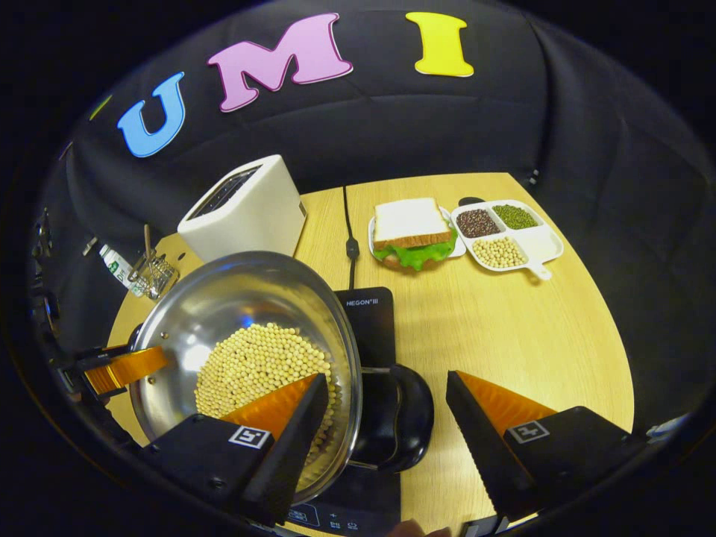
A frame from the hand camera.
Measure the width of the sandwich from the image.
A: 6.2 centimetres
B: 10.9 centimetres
B: 10.9 centimetres
